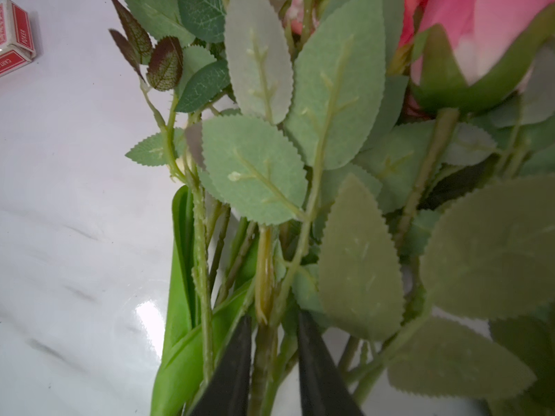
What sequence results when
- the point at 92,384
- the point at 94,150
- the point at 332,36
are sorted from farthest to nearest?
1. the point at 94,150
2. the point at 92,384
3. the point at 332,36

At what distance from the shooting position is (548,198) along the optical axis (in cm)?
7.4

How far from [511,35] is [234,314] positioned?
145 millimetres

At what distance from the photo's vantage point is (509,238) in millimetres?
78

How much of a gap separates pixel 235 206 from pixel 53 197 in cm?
18.5

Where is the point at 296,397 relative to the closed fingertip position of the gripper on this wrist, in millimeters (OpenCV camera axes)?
(12, 50, 35)

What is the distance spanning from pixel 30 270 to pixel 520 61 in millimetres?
289

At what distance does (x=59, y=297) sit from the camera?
0.158 m

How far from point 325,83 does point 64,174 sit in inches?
8.53

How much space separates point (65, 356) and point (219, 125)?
176 mm

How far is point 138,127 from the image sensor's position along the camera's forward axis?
189mm

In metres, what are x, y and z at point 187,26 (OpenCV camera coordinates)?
(-0.048, -0.091, 0.120)

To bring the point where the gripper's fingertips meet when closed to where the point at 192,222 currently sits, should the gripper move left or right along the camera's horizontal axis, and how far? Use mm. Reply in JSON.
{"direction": "left", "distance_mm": 49}

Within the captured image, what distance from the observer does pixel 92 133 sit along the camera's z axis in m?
0.192

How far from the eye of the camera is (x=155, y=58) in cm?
12.1

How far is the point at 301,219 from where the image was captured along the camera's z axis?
8.6cm

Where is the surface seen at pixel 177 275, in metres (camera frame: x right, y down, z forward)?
(-0.052, 0.033, 0.121)

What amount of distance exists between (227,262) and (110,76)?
0.199 metres

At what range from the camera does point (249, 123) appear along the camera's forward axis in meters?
0.083

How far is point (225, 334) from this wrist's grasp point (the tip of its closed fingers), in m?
0.028

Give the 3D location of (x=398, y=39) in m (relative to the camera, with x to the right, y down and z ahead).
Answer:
(0.048, -0.063, 0.092)

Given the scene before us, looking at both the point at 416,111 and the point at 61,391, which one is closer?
the point at 416,111

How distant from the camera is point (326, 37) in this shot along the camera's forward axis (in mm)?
80

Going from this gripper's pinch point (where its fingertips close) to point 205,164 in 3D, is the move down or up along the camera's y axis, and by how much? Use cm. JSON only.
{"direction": "up", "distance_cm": 6.3}

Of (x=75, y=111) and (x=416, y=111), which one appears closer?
(x=416, y=111)

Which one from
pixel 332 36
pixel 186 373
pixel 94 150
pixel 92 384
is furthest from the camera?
pixel 94 150

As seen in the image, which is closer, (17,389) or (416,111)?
(416,111)
